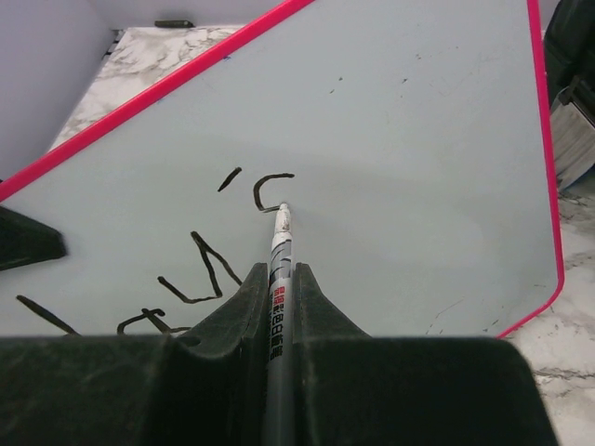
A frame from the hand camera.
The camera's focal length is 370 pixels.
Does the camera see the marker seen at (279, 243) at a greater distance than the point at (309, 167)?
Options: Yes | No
No
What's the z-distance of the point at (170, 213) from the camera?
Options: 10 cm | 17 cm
17 cm
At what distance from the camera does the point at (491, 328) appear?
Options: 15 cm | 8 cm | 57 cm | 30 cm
30 cm
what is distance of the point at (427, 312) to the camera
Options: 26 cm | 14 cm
26 cm
